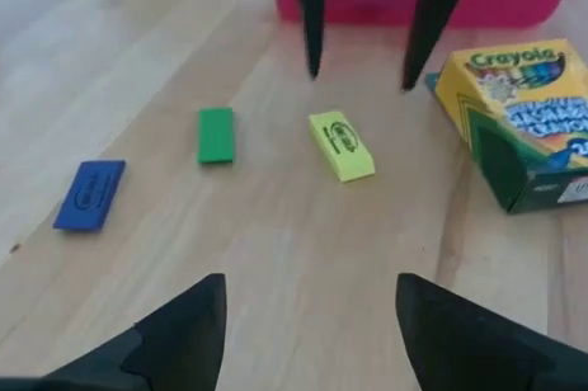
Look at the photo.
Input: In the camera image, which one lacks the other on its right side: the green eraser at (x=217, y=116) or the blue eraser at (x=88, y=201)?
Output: The green eraser
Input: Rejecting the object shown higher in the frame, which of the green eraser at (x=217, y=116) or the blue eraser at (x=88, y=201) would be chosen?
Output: The blue eraser
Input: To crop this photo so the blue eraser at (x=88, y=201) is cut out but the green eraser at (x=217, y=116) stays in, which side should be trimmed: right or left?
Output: Left
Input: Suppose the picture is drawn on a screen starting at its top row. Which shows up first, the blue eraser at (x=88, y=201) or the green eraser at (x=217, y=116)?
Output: The green eraser
